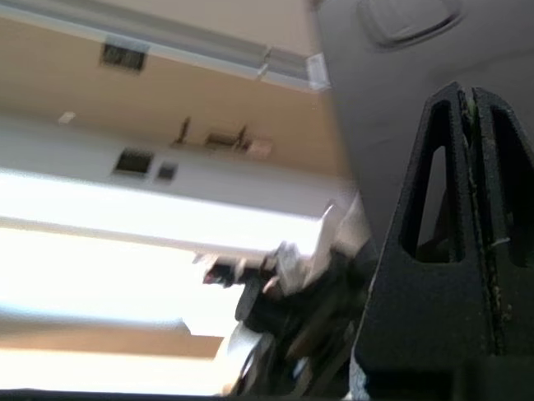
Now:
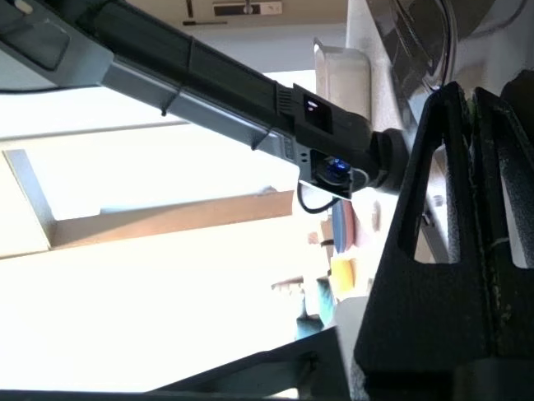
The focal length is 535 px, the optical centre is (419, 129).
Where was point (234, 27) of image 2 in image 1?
[219, 156]
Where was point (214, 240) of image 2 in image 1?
[121, 371]
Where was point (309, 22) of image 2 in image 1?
[291, 167]
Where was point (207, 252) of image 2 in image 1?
[109, 383]
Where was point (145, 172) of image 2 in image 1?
[75, 279]
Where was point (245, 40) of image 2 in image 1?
[225, 171]
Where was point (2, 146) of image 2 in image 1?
out of view
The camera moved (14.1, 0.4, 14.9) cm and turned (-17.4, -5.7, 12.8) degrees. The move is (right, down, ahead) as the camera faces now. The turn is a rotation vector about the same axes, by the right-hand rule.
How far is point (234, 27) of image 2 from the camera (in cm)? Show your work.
Same point in image 1: (219, 156)
Lens distortion: small
Corrected for the turn = (219, 156) rotated by (17.4, 5.7, -12.8) degrees = (267, 32)
Shift in x = 267 − 234 = 33 px
Pixels from centre = 267 − 419 = -152 px
Depth = (focal length × move right − pixels from centre × move ahead) / shift = (535 × 14.1 − (-152) × 14.9) / 33 = (7543.5 − (-2264.8)) / 33 = 9808.3 / 33 = 297.2 cm
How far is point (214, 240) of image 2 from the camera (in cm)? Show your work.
Same point in image 1: (121, 371)
Lens distortion: small
Corrected for the turn = (121, 371) rotated by (17.4, 5.7, -12.8) degrees = (246, 234)
Shift in x = 246 − 214 = 32 px
Pixels from centre = 246 − 419 = -173 px
Depth = (focal length × move right − pixels from centre × move ahead) / shift = (535 × 14.1 − (-173) × 14.9) / 32 = (7543.5 − (-2577.7)) / 32 = 10121.2 / 32 = 316.3 cm
